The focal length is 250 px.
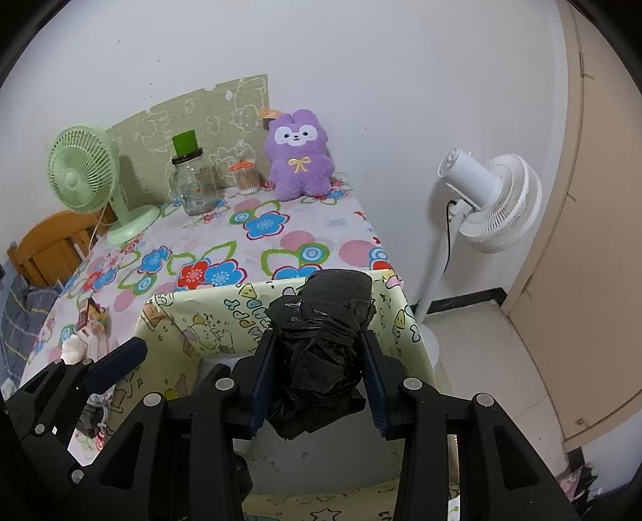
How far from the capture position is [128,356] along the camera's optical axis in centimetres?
11.6

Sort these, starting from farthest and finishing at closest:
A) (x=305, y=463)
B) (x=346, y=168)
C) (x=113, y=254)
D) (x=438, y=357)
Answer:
(x=438, y=357) > (x=346, y=168) > (x=113, y=254) > (x=305, y=463)

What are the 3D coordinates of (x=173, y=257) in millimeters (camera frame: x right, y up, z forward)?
(-253, 29, 377)

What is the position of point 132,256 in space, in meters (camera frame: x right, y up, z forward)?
(-0.382, 0.037, 0.400)

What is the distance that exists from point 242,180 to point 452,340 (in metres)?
1.067

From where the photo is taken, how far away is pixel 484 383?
0.816m

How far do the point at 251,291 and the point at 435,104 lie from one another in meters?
0.667

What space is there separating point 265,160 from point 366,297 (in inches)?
21.72

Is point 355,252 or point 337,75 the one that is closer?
point 355,252

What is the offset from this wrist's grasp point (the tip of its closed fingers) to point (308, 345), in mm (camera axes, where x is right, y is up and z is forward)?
(-5, 8, -32)

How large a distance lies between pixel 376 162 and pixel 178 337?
0.612 m

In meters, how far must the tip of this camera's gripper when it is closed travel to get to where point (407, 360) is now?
0.052

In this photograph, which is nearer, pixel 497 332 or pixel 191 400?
pixel 191 400

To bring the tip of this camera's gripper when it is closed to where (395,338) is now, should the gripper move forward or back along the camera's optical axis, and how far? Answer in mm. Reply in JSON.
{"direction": "forward", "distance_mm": 19}

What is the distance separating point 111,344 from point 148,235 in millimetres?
303

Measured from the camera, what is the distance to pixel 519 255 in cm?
87.0

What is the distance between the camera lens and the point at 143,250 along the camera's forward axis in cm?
41.1

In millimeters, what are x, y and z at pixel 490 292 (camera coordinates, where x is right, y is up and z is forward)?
(896, -94, 1070)

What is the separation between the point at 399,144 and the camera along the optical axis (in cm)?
56.7

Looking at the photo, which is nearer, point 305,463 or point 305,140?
point 305,463

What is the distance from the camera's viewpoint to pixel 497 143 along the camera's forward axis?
0.550m

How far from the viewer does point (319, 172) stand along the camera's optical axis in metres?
0.468

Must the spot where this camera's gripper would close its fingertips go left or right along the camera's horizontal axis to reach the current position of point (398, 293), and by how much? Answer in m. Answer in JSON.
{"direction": "right", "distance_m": 0.051}

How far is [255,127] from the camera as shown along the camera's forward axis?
0.508 metres

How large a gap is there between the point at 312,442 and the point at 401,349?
105mm

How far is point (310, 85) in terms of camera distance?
450mm

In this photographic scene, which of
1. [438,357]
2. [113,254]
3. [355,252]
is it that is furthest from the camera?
[438,357]
